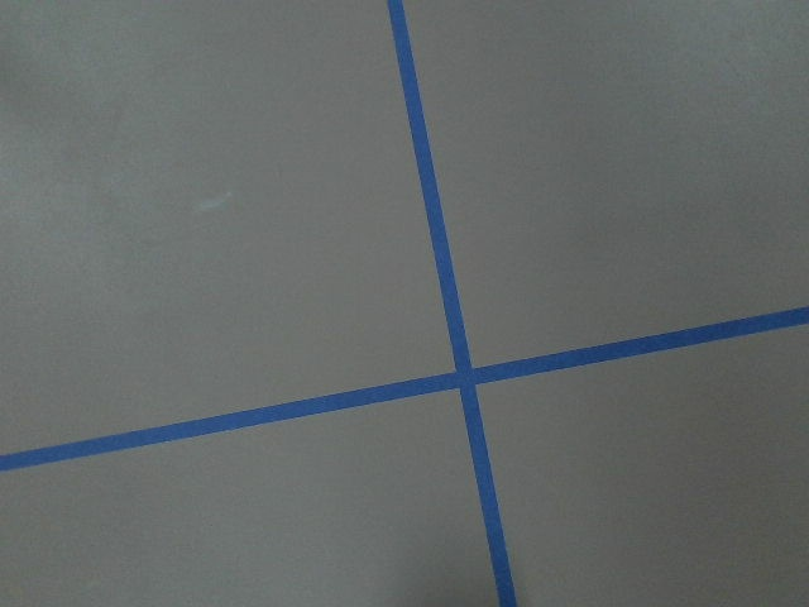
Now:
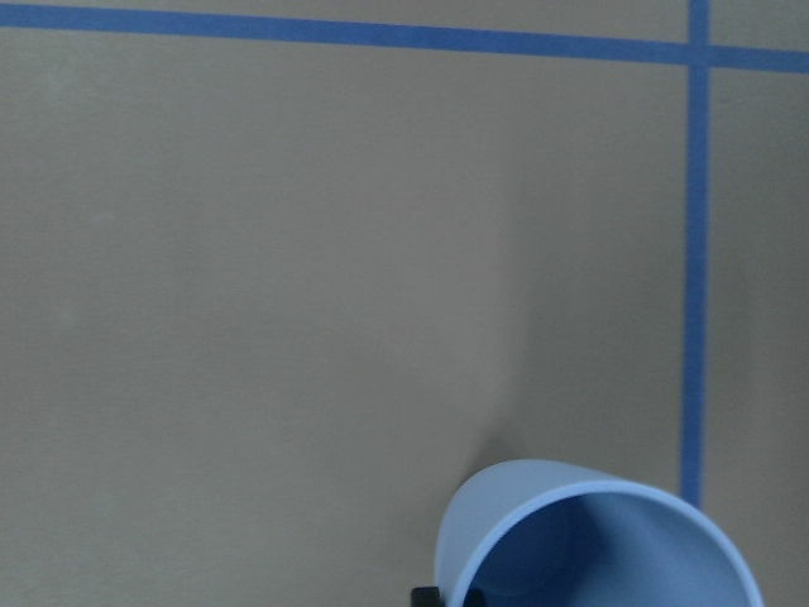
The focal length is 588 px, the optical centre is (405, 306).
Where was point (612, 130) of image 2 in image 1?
[415, 444]
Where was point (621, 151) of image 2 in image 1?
[424, 457]
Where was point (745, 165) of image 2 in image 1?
[513, 450]
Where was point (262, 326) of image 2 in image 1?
out of view
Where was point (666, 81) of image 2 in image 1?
[446, 402]
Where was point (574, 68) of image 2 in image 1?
[381, 407]
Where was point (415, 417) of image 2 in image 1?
out of view
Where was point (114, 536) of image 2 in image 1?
out of view
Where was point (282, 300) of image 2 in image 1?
out of view
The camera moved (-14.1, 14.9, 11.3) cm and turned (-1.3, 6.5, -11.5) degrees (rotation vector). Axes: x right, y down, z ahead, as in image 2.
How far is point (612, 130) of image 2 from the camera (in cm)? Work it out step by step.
In image 1: (415, 444)
Lens distortion: small
Without the rotation = (415, 444) rotated by (1.3, -6.5, 11.5) degrees = (322, 424)
Disparity in y = 424 - 130 = 294 px
Pixels from centre = 424 - 306 = 118 px
Depth = (focal length * move down - pixels from centre * move ahead) / disparity = (588 * 14.9 - 118 * 11.3) / 294 = (8761.2 - 1333.4) / 294 = 7427.8 / 294 = 25.3 cm
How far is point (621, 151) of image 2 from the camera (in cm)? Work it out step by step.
In image 1: (424, 457)
Lens distortion: small
Without the rotation = (424, 457) rotated by (1.3, -6.5, 11.5) degrees = (328, 438)
Disparity in x = 328 - 621 = -293 px
Pixels from centre = 328 - 405 = -77 px
Depth = (focal length * move right - pixels from centre * move ahead) / disparity = (588 * (-14.1) - (-77) * 11.3) / (-293) = (-8290.8 - (-870.1)) / (-293) = -7420.7 / (-293) = 25.3 cm
